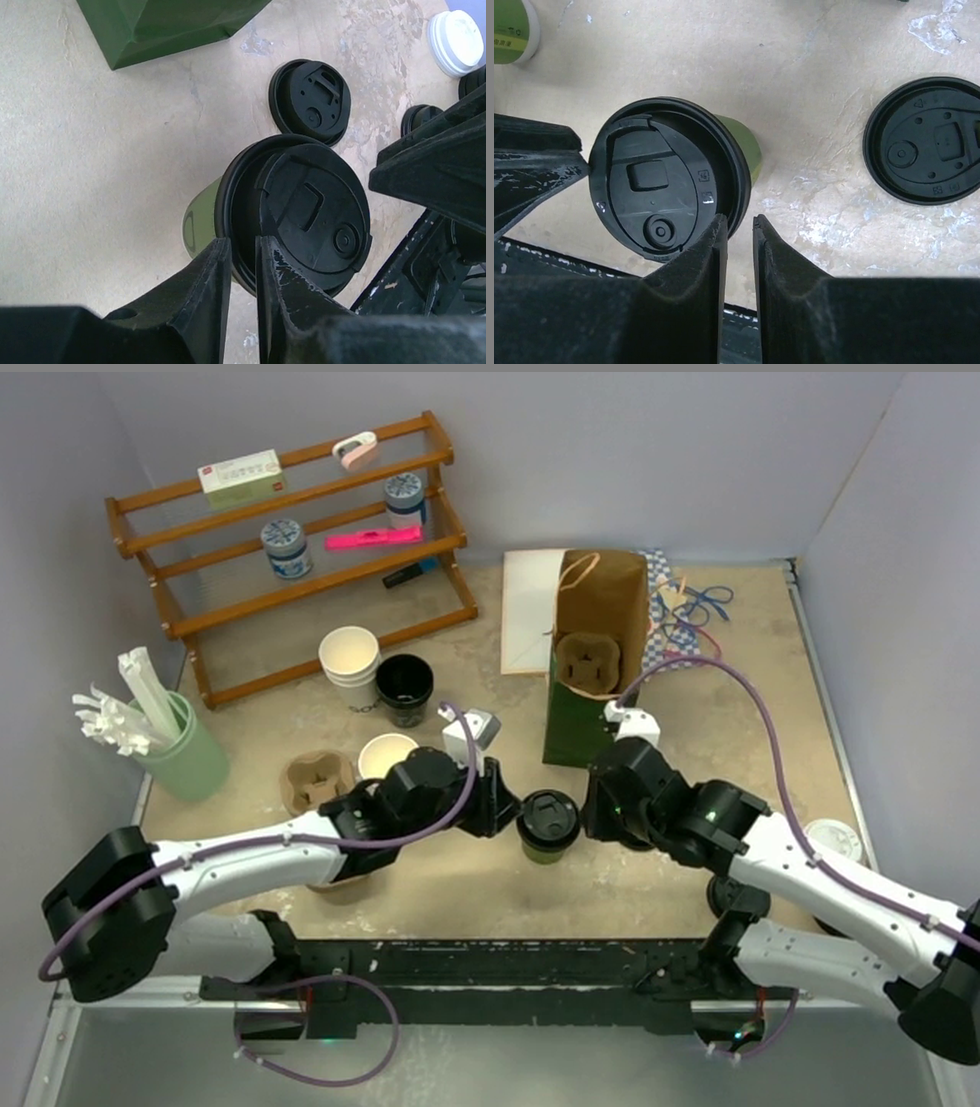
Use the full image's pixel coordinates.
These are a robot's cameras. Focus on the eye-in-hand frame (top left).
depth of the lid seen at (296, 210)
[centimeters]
16.4
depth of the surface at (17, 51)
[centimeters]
23.5
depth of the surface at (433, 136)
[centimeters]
15.6
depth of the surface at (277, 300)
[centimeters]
8.2
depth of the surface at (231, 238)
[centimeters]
15.8
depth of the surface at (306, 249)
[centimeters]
16.2
